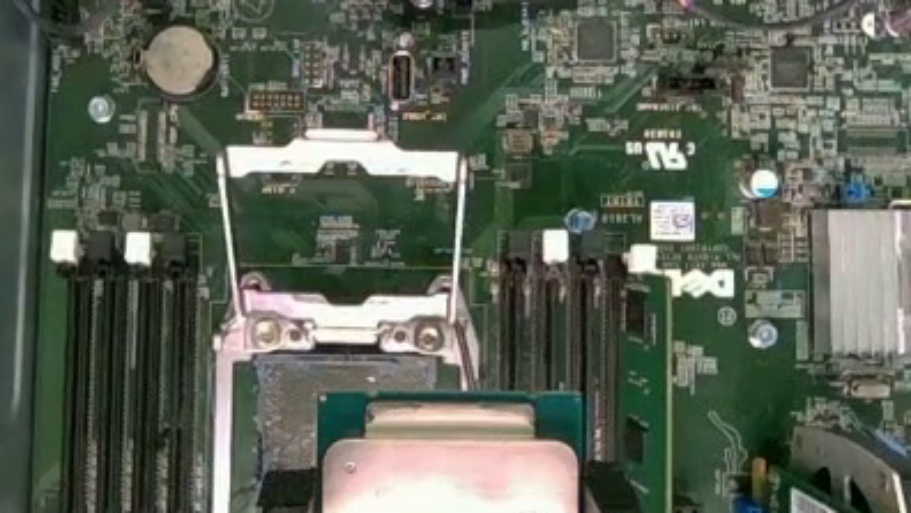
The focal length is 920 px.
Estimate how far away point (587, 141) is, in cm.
26.9
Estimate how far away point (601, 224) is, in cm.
26.7
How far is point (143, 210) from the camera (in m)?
0.27
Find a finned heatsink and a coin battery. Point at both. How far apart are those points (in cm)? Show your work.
Finned heatsink: at (900, 281), depth ≈ 25.5 cm
Coin battery: at (175, 54), depth ≈ 26.6 cm
Offset across the image ≈ 21.6 cm
Depth offset = 26.6 − 25.5 = 1.1 cm
Total distance = √(offset across the image² + depth offset²) = √(21.6² + 1.1²) = 21.6 cm
